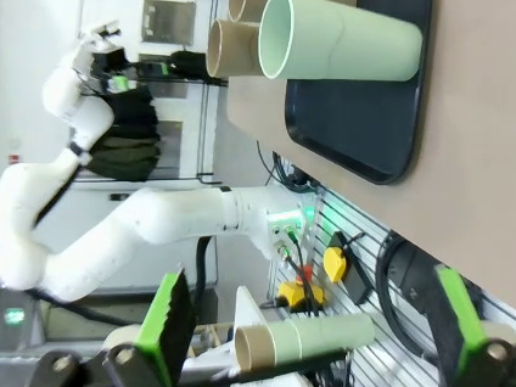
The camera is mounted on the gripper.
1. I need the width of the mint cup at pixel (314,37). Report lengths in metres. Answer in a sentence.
The mint cup at pixel (314,37) has a width of 0.073 metres.
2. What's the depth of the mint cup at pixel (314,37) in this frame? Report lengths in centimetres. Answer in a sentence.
Looking through the camera, the mint cup at pixel (314,37) is about 38.3 centimetres away.
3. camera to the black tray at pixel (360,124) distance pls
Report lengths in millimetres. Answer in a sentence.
In camera coordinates, the black tray at pixel (360,124) has a depth of 566 millimetres.
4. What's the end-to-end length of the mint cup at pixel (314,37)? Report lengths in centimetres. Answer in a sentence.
In real life, the mint cup at pixel (314,37) is about 17.2 centimetres long.
